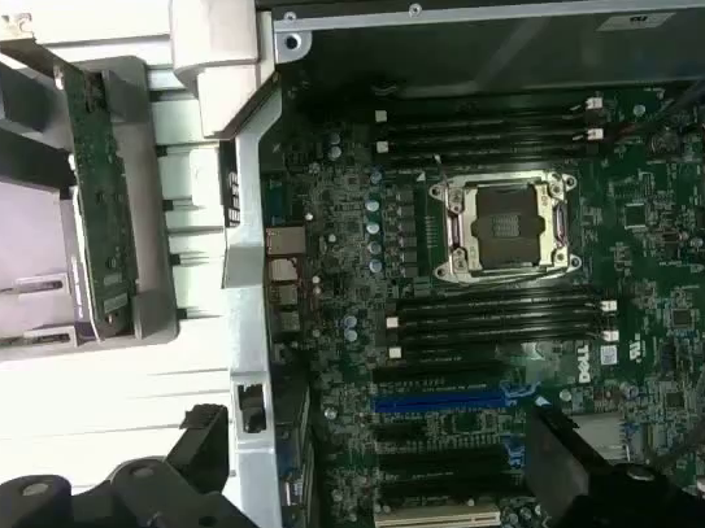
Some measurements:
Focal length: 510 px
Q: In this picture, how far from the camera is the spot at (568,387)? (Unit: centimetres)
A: Depth: 36.7 cm.
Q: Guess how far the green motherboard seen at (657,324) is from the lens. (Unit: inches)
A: Its depth is about 14.5 in.
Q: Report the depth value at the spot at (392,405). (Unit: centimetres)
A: Estimated at 36.0 cm.
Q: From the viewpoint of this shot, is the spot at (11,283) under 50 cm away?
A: yes
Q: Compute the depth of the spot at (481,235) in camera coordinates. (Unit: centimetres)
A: That's 35.6 cm.
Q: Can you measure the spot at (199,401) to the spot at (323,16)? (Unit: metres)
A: Just about 0.277 m.
